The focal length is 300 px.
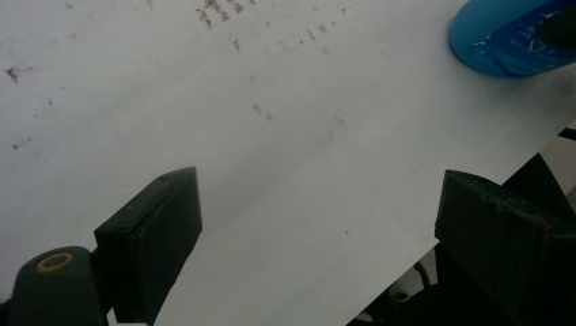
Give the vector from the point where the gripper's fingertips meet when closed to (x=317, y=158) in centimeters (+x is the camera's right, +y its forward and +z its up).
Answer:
(1.1, 9.6, 1.1)

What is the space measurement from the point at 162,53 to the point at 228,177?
0.090 metres

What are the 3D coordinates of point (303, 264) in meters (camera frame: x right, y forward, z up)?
(0.011, 0.207, -0.071)

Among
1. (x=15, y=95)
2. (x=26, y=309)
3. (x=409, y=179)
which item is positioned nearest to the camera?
(x=26, y=309)

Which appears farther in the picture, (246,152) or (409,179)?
(409,179)

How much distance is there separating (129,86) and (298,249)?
0.154 m

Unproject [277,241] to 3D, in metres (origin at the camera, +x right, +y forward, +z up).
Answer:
(-0.007, 0.203, -0.053)

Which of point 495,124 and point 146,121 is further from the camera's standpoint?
point 495,124

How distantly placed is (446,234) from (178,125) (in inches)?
6.41

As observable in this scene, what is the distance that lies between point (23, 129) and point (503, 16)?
304 millimetres

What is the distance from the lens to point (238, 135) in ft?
0.651

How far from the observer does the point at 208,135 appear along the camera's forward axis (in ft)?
0.637

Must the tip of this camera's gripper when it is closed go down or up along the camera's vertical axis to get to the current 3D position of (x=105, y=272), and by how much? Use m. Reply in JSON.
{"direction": "down", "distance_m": 0.016}

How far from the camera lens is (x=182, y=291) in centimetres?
18.9

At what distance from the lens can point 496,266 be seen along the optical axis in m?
0.070

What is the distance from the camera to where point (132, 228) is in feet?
0.209

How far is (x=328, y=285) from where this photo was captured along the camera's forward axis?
8.28 inches

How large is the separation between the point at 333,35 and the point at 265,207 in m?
0.132

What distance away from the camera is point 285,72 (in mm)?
206

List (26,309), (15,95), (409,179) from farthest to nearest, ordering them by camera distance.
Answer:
(409,179), (15,95), (26,309)

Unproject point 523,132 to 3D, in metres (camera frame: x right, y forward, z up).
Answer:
(0.201, 0.250, 0.027)

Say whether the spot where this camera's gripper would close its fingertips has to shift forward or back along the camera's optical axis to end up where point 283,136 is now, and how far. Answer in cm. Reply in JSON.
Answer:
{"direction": "forward", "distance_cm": 9.1}

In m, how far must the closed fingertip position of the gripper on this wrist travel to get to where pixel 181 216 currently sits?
0.050

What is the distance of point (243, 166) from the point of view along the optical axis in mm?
199

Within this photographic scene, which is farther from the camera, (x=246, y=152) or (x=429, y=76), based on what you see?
(x=429, y=76)

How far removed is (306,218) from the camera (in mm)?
208

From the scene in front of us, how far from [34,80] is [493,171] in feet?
1.092
